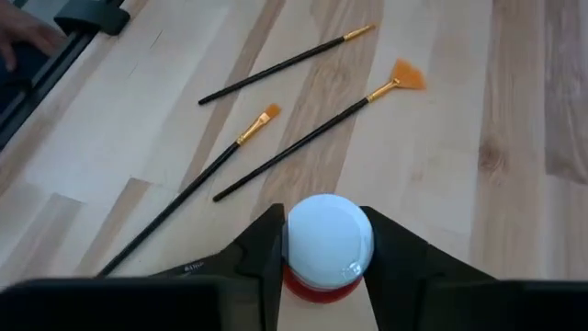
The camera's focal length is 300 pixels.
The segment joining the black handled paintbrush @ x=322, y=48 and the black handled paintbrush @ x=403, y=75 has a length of 68 mm.
